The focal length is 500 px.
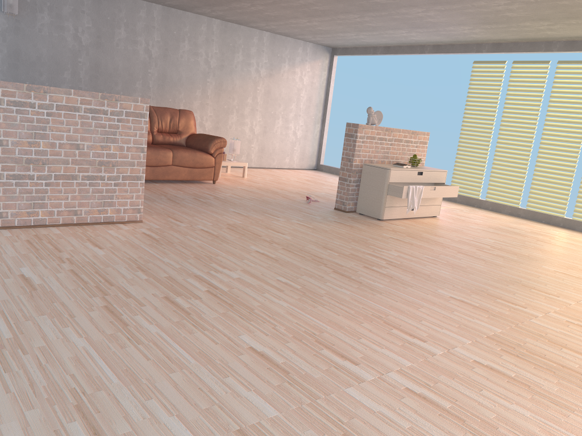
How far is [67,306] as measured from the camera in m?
2.51

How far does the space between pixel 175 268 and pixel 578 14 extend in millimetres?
5023

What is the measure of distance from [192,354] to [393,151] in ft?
15.5

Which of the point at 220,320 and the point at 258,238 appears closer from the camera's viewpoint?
the point at 220,320

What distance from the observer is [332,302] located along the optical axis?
3.01 meters

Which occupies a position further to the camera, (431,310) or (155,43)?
(155,43)

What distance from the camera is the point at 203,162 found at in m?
6.80

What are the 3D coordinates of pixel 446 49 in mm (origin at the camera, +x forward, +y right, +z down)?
(8154, 2515, -2736)

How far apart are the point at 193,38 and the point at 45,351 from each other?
278 inches

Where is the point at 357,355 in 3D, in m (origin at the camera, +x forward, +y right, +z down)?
(2.37, 0.31, 0.65)

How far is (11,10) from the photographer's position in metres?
6.35

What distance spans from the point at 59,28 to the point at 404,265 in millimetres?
5817

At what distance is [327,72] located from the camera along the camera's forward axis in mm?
10177

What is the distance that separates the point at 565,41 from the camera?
6.78 metres

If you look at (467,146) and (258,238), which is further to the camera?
(467,146)

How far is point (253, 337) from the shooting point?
2420mm

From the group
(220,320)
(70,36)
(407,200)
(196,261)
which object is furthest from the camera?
(70,36)

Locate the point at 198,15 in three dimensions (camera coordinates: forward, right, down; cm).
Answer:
(815, -149, -327)

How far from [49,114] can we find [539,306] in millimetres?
3731

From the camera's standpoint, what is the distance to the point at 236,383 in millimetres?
1997

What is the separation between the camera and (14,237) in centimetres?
354

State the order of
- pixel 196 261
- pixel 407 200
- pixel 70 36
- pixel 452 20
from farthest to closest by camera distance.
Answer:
pixel 70 36 → pixel 452 20 → pixel 407 200 → pixel 196 261

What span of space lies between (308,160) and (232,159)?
262 cm
